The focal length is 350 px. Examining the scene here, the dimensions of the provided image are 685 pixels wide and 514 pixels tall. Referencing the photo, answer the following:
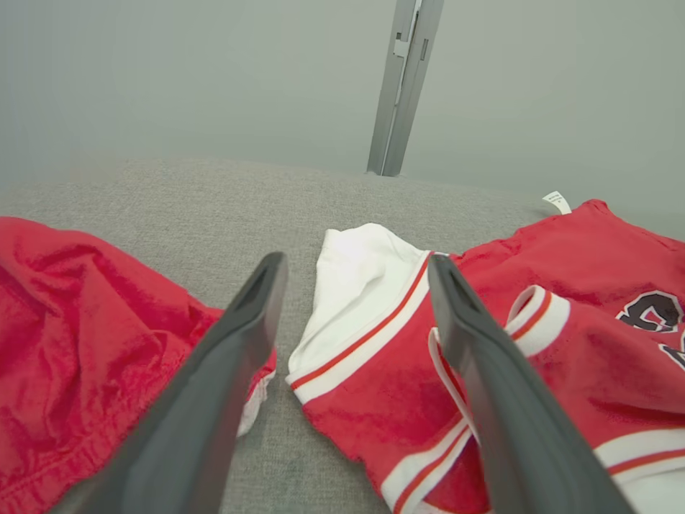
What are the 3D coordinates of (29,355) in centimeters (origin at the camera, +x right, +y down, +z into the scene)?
(-14.8, 4.7, 16.3)

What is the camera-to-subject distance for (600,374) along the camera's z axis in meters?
0.163

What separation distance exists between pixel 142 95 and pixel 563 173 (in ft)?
2.907

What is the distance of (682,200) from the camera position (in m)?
0.814

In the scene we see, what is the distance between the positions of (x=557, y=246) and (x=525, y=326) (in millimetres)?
188

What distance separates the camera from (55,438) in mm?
143

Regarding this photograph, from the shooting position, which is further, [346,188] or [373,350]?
[346,188]

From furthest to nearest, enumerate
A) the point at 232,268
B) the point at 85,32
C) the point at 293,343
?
the point at 85,32, the point at 232,268, the point at 293,343

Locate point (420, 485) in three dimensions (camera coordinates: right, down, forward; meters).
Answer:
(0.031, 0.090, 0.138)

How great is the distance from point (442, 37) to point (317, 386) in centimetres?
64.9

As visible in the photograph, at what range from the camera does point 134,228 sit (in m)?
0.279

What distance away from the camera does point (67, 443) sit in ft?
0.478

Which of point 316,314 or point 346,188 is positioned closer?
point 316,314

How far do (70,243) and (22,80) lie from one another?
2.348 feet

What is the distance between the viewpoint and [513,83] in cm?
65.1

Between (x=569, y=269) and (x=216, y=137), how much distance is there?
0.654 m

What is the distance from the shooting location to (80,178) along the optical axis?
1.120ft

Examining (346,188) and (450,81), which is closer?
(346,188)

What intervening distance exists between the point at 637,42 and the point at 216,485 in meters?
0.905

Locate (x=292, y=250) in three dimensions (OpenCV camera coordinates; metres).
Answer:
(-0.039, -0.005, 0.277)

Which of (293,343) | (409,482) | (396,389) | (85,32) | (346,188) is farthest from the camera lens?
(85,32)

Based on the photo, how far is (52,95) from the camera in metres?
0.635

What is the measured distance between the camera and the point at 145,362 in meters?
0.158
